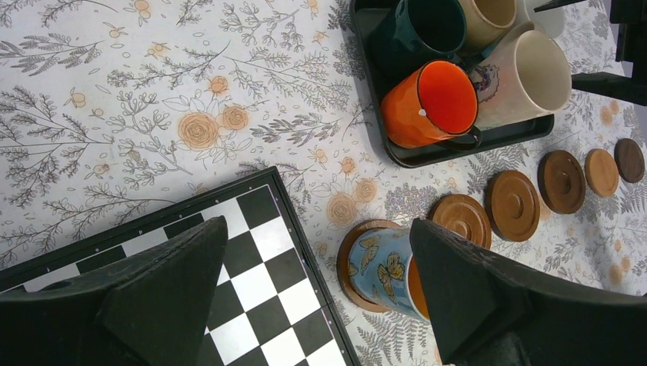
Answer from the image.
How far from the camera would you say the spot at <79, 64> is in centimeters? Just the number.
30.9
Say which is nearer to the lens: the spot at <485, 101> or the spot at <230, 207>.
spot at <230, 207>
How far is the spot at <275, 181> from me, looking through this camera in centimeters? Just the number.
34.7
